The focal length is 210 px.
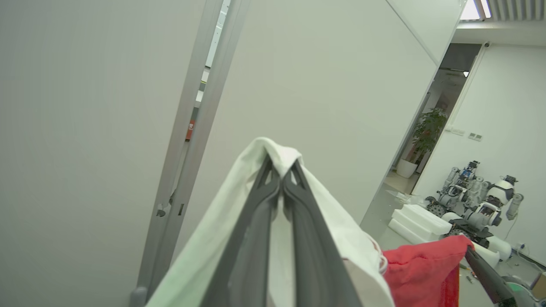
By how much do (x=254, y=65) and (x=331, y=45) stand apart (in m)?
0.26

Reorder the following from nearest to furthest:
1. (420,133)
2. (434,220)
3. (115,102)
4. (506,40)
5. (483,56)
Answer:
(115,102), (434,220), (506,40), (483,56), (420,133)

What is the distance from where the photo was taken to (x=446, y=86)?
3732mm

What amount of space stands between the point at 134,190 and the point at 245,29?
17.32 inches

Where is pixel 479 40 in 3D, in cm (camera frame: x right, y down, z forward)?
(293.0, -160.2, 279.5)

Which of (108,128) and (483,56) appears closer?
(108,128)

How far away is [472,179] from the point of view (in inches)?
115.55

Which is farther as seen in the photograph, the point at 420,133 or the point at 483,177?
the point at 420,133

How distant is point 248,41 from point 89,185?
45.5cm

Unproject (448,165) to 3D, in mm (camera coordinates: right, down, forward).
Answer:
(2755, 189, 3262)

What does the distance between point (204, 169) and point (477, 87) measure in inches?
165.35

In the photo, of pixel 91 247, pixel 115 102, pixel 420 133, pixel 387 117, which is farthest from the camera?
pixel 420 133

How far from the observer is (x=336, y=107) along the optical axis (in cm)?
71.6

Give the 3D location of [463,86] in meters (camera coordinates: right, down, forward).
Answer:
(3.007, -1.048, 3.191)

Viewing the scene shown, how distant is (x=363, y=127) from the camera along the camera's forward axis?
84.2 centimetres

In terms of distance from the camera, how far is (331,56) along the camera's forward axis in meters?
0.62

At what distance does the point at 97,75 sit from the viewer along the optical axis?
0.36 meters

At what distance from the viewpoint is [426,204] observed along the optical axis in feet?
10.48

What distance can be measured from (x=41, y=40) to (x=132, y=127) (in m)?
0.19

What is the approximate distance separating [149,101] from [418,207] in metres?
2.59

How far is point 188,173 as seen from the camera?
0.53 metres

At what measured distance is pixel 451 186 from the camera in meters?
3.09

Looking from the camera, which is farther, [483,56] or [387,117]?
[483,56]
